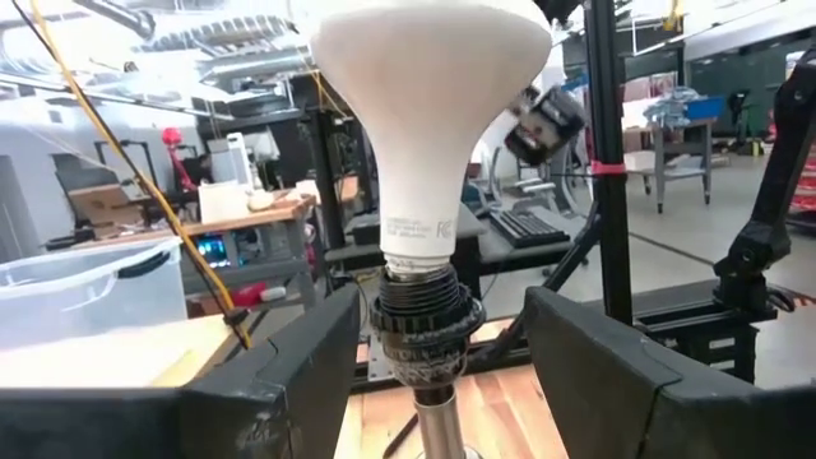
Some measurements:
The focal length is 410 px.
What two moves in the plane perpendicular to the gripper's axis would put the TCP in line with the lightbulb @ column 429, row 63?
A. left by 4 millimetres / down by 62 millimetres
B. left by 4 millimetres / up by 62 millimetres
B.
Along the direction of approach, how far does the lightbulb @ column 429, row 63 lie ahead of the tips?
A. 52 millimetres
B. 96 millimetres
A.
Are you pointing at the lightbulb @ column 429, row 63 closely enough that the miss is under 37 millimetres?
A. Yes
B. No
B.
